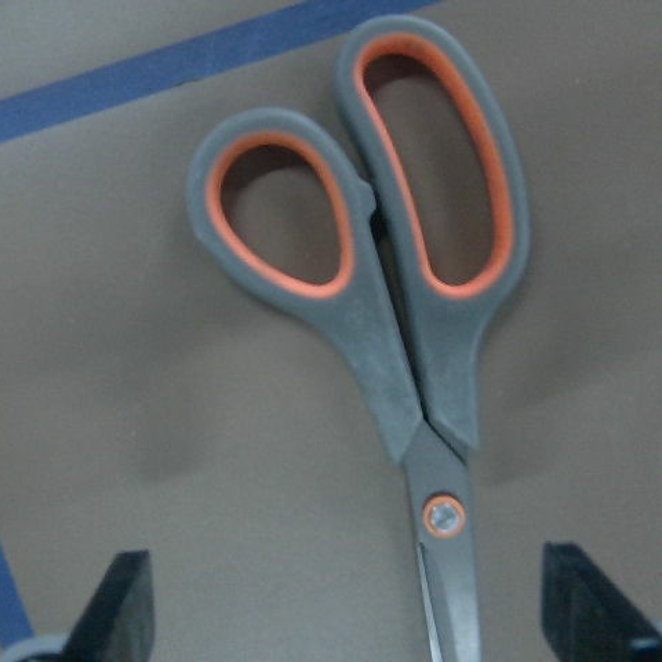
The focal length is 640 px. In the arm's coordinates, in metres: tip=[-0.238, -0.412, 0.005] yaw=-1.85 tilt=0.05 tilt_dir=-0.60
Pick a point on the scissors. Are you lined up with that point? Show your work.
Scissors: pixel (403, 290)
Going straight down, the gripper lands at: (337, 535)
Offset right in the picture ≈ 0.017 m
Offset up in the picture ≈ 0.068 m
Picture right, in the arm's axes = (cos(yaw), sin(yaw)) = (cos(-1.85), sin(-1.85)) = (-0.276, -0.961)
Picture up, in the arm's axes = (-sin(yaw), cos(yaw)) = (0.961, -0.276)
Move = offset right × picture right + offset up × picture up = 0.017 × (-0.276, -0.961) + 0.068 × (0.961, -0.276) = (0.061, -0.035) m
Target = tip + move = (-0.238, -0.412) + (0.061, -0.035) = (-0.177, -0.447) m
Length of the move = √(0.061² + (-0.035)²) = 0.070 m
Lined up (within 0.02 m)? 0.070 ≥ 0.02, so no
